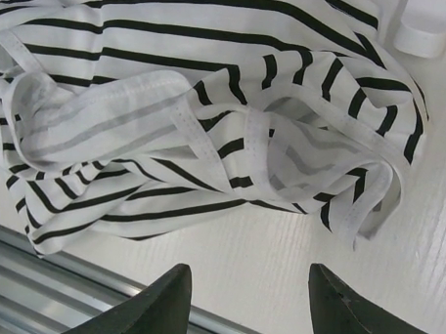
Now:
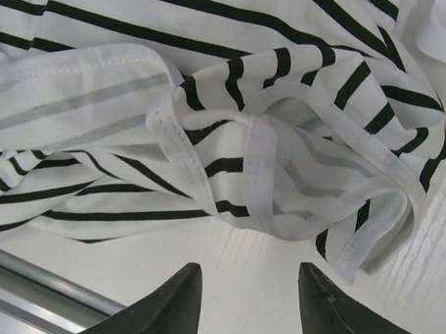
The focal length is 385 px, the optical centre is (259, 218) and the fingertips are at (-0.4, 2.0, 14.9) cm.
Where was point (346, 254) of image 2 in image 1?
[345, 223]
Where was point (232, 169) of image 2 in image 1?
[237, 148]
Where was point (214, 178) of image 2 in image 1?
[226, 159]
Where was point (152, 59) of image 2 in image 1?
[179, 80]
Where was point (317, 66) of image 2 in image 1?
[299, 67]
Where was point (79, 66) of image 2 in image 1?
[125, 91]
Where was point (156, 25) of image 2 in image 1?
[181, 55]
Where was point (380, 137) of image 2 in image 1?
[363, 119]
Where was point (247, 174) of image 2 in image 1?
[247, 150]
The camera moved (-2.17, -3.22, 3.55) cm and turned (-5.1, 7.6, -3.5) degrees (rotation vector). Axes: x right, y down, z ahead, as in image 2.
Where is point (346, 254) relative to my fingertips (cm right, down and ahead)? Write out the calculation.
Same point in image 1: (345, 223)
Lens distortion: small
Without the rotation = (345, 223) rotated by (5.1, -7.6, 3.5) degrees = (293, 193)
Disparity in y = 193 − 254 = -61 px
Pixels from centre = 193 − 218 = -25 px
Depth = (focal length × move down − pixels from centre × move ahead) / disparity = (385 × (-3.22) − (-25) × 3.55) / (-61) = (-1239.7 − (-88.75)) / (-61) = -1150.95 / (-61) = 18.9 cm
Right of the camera = (x − centre x) × depth / focal length = (346 − 259) × 18.9 / 385 = 4.3 cm
Down from the camera = (y − centre y) × depth / focal length = (254 − 218) × 18.9 / 385 = 1.8 cm
From the fingertips = (right, down, depth) − fingertips = (4.3, 1.8, 18.9) − (-0.4, 2.0, 14.9) = (4.7, -0.2, 4.0) cm
Is that point where the fingertips would close? no
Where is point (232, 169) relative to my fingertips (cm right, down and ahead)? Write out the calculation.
Same point in image 1: (237, 148)
Lens distortion: small
Without the rotation = (237, 148) rotated by (5.1, -7.6, 3.5) degrees = (190, 108)
Disparity in y = 108 − 169 = -61 px
Pixels from centre = 108 − 218 = -110 px
Depth = (focal length × move down − pixels from centre × move ahead) / disparity = (385 × (-3.22) − (-110) × 3.55) / (-61) = (-1239.7 − (-390.5)) / (-61) = -849.2 / (-61) = 13.9 cm
Right of the camera = (x − centre x) × depth / focal length = (232 − 259) × 13.9 / 385 = -1.0 cm
Down from the camera = (y − centre y) × depth / focal length = (169 − 218) × 13.9 / 385 = -1.8 cm
From the fingertips = (right, down, depth) − fingertips = (-1.0, -1.8, 13.9) − (-0.4, 2.0, 14.9) = (-0.6, -3.8, -1.0) cm
Is that point where the fingertips would close? no
